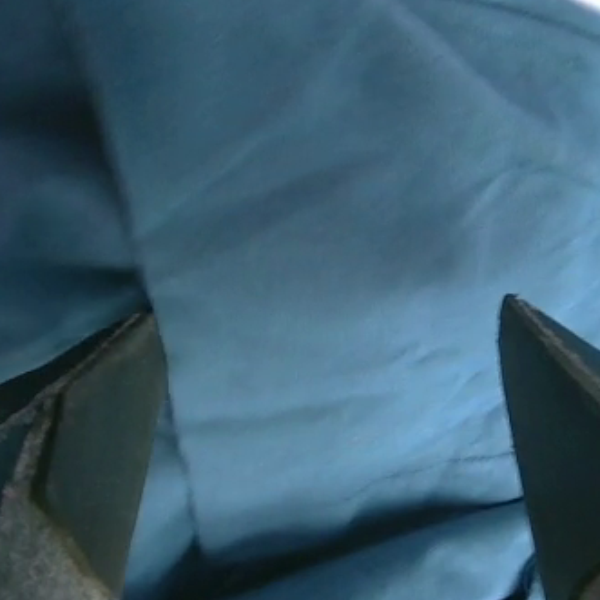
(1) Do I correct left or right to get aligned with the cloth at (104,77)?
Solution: Left, judging by the image.
